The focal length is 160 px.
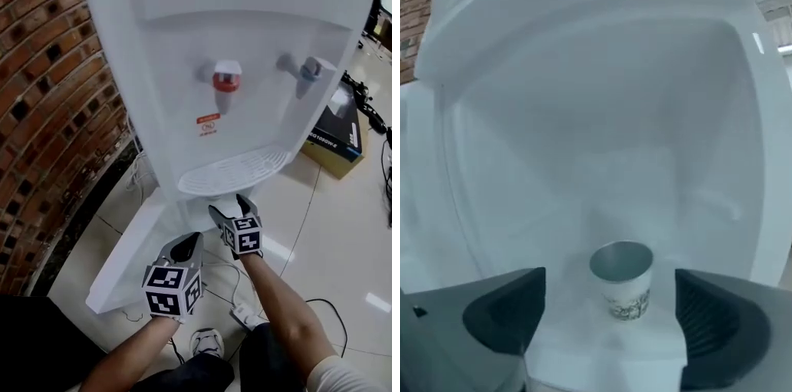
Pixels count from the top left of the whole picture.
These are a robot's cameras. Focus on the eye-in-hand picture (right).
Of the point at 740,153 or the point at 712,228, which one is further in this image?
the point at 712,228

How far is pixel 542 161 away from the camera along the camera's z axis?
0.283m

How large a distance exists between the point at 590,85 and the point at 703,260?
366 mm

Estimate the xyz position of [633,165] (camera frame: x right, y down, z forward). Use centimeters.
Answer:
(6.1, -5.0, 24.6)

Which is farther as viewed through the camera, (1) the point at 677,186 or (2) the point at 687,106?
(1) the point at 677,186

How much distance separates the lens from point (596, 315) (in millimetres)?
234

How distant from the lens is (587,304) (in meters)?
0.253

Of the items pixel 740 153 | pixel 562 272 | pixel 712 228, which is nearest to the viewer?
pixel 740 153

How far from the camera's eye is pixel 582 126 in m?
0.250

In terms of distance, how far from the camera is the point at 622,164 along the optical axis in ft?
0.823

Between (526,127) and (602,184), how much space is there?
176mm

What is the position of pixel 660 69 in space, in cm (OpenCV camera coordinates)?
(9.1, -18.7, 17.9)

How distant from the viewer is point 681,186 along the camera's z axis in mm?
232

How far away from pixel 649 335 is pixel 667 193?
0.234 m

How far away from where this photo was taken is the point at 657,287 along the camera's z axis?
0.804ft

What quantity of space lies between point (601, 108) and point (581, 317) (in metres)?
0.359

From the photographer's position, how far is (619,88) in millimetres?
211
